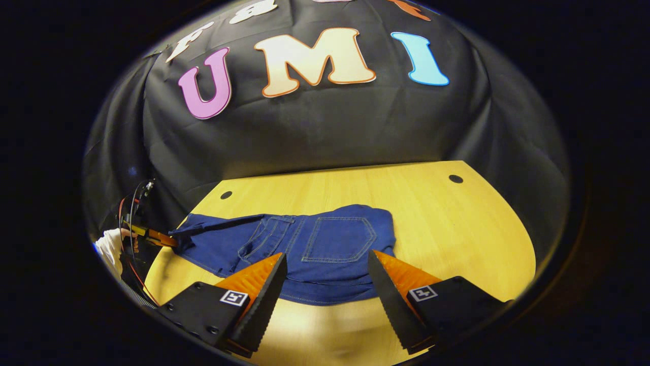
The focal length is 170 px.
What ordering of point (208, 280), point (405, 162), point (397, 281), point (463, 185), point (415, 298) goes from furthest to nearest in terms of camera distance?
point (405, 162), point (463, 185), point (208, 280), point (397, 281), point (415, 298)

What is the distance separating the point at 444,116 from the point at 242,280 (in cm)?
71.6

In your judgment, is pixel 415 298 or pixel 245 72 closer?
pixel 415 298

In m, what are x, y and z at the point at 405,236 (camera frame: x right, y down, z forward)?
(0.170, 0.120, 0.307)

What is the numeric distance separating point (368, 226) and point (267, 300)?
26.4 centimetres

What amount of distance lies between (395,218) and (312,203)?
0.740 ft

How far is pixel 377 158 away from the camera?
1.885ft

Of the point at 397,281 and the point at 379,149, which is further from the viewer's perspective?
the point at 379,149

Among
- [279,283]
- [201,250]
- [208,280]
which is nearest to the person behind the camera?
[279,283]

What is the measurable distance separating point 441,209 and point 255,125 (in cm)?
63.9

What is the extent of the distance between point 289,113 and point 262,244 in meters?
0.431

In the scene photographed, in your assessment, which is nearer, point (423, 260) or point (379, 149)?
point (423, 260)

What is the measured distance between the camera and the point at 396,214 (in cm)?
37.0

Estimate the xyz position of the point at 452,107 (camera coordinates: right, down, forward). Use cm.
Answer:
(47.2, -33.6, 40.3)

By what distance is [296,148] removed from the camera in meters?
0.550

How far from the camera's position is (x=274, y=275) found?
10.7 centimetres

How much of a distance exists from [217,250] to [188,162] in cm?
53.0

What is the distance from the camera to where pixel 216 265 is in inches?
10.69

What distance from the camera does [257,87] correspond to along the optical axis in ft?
1.316

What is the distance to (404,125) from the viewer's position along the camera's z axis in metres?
0.486

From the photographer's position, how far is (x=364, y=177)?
54.2 cm

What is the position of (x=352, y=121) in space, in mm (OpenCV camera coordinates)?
(86, -237, 481)

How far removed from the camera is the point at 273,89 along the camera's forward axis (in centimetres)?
40.7
